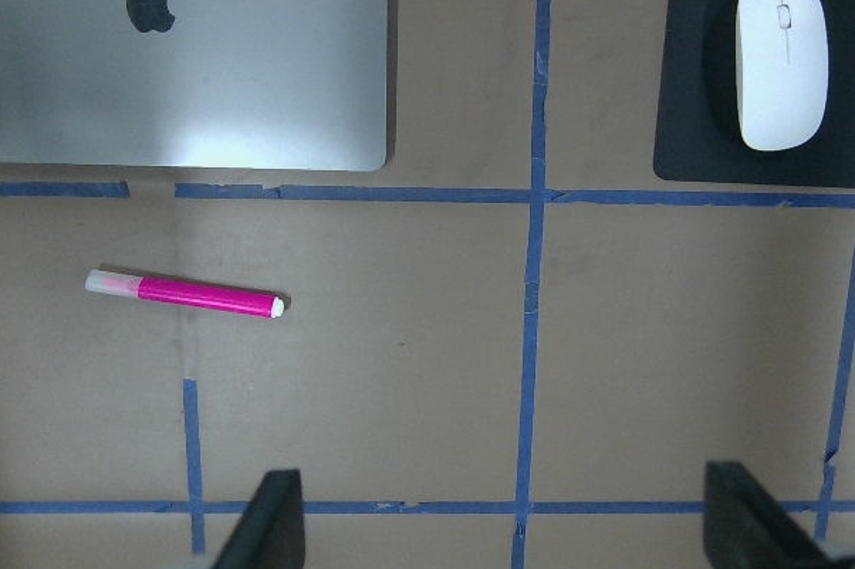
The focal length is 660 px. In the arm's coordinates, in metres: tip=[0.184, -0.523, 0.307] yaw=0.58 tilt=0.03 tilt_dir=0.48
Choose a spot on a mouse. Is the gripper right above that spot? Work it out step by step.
Mouse: pixel (780, 21)
Spot straight below the gripper: (454, 273)
Error right in the image: about 0.215 m
Error up in the image: about 0.165 m
Image right, in the arm's axes = (cos(yaw), sin(yaw)) = (cos(0.58), sin(0.58)) = (0.836, 0.548)
Image up, in the arm's axes = (-sin(yaw), cos(yaw)) = (-0.548, 0.836)
Move = error right * image right + error up * image up = 0.215 * (0.836, 0.548) + 0.165 * (-0.548, 0.836) = (0.089, 0.256) m
New position = tip + move = (0.184, -0.523) + (0.089, 0.256) = (0.273, -0.267) m
Distance to move = sqrt(0.089^2 + 0.256^2) = 0.271 m
Lined up (within 0.02 m)? 0.271 >= 0.02, so no
